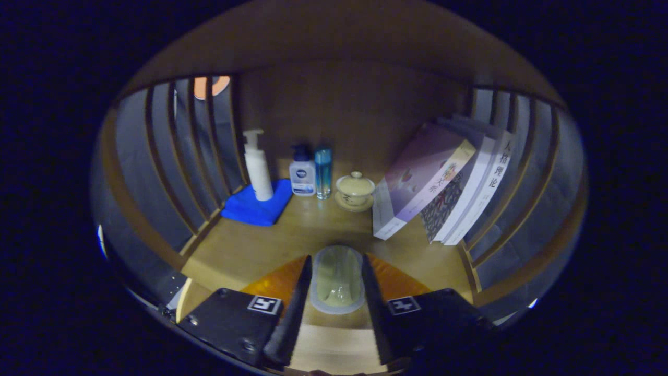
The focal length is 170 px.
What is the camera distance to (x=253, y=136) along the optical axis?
11.33 inches

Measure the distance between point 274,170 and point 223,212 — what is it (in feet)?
0.60

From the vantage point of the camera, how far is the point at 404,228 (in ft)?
1.04

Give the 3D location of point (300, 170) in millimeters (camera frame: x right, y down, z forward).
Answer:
(-83, -50, 361)

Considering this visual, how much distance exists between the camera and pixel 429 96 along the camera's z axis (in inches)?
9.72

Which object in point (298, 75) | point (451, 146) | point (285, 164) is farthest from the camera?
point (285, 164)

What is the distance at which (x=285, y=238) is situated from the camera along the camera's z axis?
0.29m

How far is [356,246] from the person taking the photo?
0.28 metres

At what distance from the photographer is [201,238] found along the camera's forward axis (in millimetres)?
243

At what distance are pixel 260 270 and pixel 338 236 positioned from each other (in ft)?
0.52

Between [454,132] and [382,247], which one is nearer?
[454,132]

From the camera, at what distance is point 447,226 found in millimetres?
245

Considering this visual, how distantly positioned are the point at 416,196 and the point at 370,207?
6.25 inches

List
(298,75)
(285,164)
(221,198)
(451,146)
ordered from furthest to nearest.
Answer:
1. (285,164)
2. (221,198)
3. (298,75)
4. (451,146)

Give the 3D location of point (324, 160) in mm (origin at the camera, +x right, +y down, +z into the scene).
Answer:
(-29, -70, 334)

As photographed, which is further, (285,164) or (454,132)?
(285,164)

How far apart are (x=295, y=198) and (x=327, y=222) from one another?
12.1 centimetres

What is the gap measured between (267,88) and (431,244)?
1.654 ft

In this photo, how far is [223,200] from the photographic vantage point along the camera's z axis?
328 millimetres

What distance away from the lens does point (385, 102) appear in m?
0.28

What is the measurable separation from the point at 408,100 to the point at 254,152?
0.33 metres

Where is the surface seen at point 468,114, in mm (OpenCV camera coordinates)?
(276, -185, 237)

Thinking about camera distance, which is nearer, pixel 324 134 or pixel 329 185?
pixel 324 134
